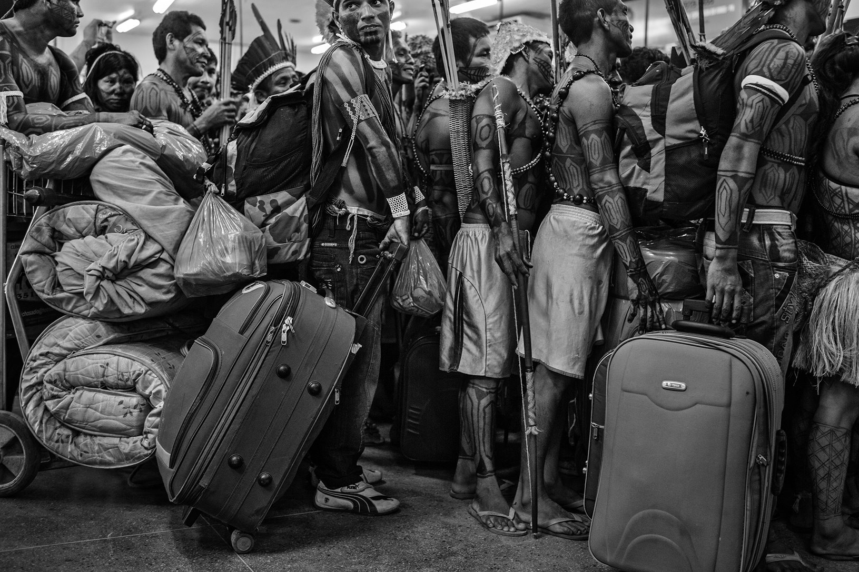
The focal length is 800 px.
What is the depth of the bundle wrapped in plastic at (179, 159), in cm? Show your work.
Edge pixels: (152, 120), (204, 191)
True span ~ 32.1 cm
Apparent span = sqrt((204 - 152)**2 + (191 - 120)**2) = 88 px
Distance from the camera = focal length * true span / apparent span = 800 * 32.1 / 88 = 291.8 cm
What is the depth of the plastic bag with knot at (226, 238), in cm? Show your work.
Edge pixels: (210, 190), (210, 295)
True span ~ 32.9 cm
Apparent span = 295 - 190 = 105 px
Distance from the camera = focal length * true span / apparent span = 800 * 32.9 / 105 = 250.7 cm
